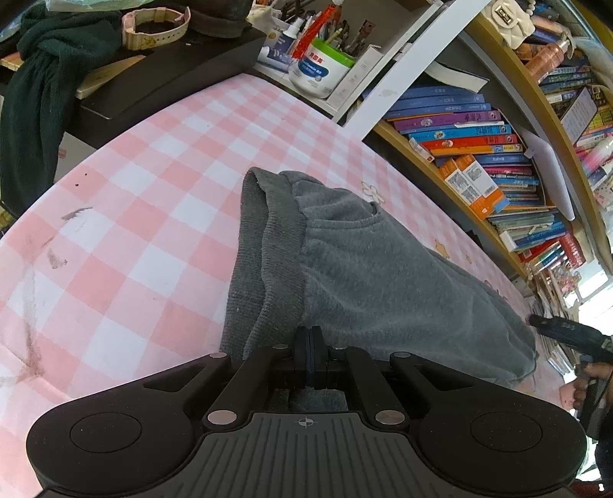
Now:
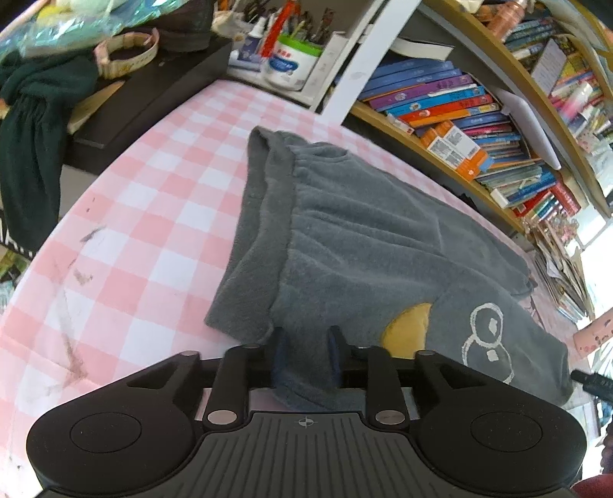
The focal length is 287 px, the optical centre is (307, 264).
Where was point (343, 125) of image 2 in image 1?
[364, 141]
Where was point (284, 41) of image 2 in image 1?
[318, 45]
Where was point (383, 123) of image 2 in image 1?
[404, 146]
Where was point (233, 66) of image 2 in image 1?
[261, 62]
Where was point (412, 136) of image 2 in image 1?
[431, 165]
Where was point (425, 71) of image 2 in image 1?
[455, 100]
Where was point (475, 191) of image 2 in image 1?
[485, 230]
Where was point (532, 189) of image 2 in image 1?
[541, 236]
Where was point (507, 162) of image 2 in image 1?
[521, 206]
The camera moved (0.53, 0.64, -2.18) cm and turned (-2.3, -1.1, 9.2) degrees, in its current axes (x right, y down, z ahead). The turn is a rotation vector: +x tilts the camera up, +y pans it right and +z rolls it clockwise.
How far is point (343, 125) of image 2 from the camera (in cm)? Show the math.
In image 1: (364, 141)
Lens distortion: too large to triangulate
Estimated depth ≈ 48.7 cm
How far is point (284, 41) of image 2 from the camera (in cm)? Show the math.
In image 1: (318, 45)
Lens distortion: too large to triangulate
Estimated depth ≈ 39.0 cm
